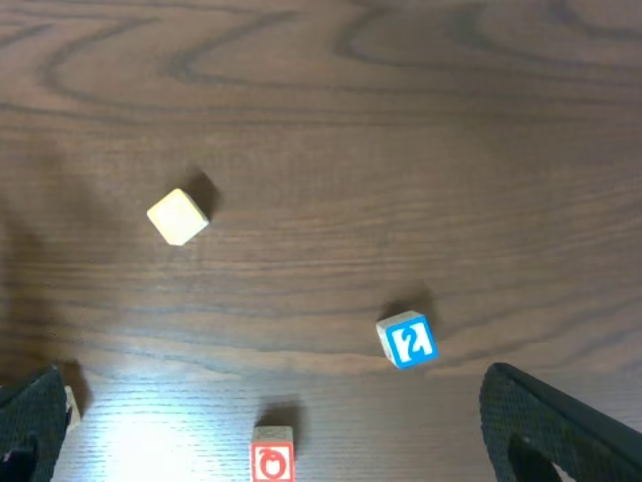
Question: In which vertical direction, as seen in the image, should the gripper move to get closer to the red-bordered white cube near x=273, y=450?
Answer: Down.

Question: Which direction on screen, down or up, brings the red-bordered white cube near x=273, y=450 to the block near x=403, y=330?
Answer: Up.

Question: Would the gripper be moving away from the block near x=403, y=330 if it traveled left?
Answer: Yes.

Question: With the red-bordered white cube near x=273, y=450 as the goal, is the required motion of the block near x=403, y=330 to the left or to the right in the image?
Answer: Left.

